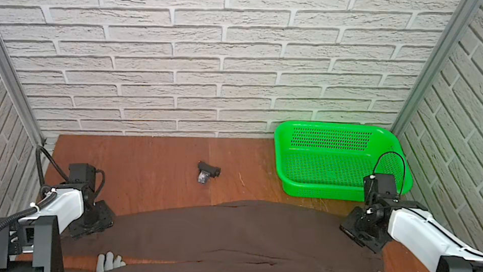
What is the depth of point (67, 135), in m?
1.255
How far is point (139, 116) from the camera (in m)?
1.208
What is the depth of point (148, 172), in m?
1.155
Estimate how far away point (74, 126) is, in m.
1.235
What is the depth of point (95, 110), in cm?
118.1
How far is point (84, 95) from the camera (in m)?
1.141
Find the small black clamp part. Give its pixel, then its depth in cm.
(205, 171), 114.1 cm
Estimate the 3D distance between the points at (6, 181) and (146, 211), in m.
0.423
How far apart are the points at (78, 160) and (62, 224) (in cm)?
60.1
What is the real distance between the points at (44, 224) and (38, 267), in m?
0.060
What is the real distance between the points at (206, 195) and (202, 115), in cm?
27.5
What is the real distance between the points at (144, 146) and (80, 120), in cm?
22.6
